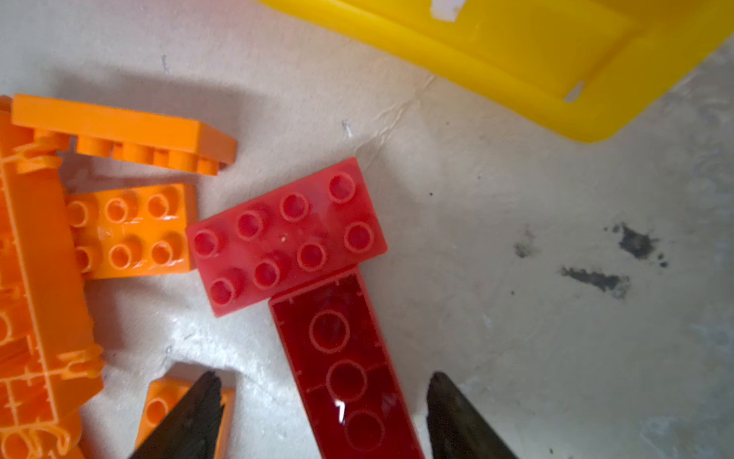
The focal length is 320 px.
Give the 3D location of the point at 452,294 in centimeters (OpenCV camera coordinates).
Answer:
(3.1, 2.3, 13.0)

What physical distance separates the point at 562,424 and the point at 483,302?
0.167 feet

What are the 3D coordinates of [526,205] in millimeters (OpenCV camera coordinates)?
(58, -9, 129)

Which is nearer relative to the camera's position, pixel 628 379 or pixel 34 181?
pixel 34 181

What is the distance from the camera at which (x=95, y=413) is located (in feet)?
0.419

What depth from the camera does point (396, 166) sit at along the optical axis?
127 millimetres

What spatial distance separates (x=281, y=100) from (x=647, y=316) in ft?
0.507

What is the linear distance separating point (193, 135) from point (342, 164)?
0.157ft

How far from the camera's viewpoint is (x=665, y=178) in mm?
131

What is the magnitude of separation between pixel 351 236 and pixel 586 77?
0.074m

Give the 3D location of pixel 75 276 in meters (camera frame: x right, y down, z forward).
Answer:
(-0.108, 0.017, 0.108)

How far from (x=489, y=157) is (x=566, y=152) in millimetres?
27

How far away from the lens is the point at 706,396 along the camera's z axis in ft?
0.447

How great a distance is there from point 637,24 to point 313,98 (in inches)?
3.64

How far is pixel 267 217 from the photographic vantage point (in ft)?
0.353

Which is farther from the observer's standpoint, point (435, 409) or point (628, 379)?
point (628, 379)

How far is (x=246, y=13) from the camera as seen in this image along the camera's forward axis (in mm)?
120

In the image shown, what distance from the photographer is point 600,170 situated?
130 mm

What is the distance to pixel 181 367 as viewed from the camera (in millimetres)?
128

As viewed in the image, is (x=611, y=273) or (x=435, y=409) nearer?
(x=435, y=409)

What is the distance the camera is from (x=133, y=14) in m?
0.118
